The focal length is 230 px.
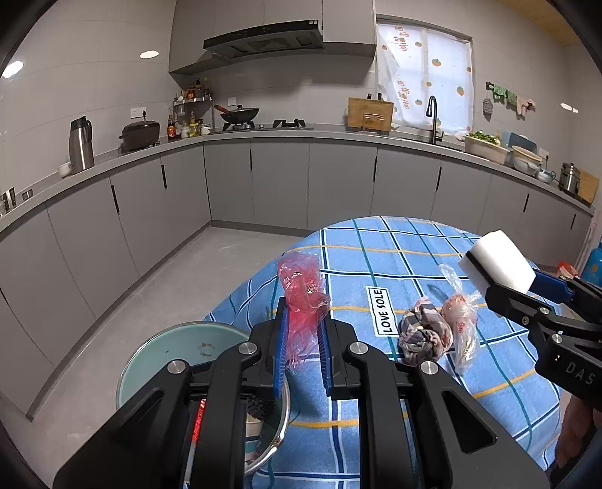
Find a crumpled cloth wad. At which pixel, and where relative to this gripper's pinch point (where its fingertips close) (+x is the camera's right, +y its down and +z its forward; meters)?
[423,335], offset (0.140, 0.066, 0.095)

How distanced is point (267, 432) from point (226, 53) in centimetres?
233.6

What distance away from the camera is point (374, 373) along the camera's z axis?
0.065m

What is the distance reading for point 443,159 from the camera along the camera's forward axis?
118.7 cm

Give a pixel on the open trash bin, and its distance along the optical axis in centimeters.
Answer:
(169, 350), 27.9 centimeters

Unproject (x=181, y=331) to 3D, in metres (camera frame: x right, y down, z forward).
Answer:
(-0.172, 0.122, 0.287)

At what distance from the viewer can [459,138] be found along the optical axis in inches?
60.26

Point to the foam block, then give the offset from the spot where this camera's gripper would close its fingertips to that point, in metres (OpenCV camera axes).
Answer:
(497,261), offset (0.127, -0.025, -0.020)

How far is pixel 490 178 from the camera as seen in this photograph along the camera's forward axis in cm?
113.0

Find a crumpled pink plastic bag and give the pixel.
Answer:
(303, 290)

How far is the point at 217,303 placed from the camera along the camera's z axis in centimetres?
114.4

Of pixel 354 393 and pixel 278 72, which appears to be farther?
pixel 278 72

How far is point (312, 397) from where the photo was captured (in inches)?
7.68

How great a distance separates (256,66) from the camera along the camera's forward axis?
160.0 centimetres

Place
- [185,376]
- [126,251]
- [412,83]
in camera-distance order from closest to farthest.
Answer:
[185,376]
[126,251]
[412,83]

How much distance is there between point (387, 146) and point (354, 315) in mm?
1273

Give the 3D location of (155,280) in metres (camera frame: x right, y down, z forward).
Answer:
(-0.921, 0.207, 1.256)

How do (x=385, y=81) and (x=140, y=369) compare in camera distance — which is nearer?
(x=140, y=369)

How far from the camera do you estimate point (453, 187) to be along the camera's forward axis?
4.103ft

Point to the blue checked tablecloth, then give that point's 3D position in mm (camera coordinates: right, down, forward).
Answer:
[376,260], at (138, 23, 412)

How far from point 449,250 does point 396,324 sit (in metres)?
0.280

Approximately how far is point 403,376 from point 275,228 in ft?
5.562
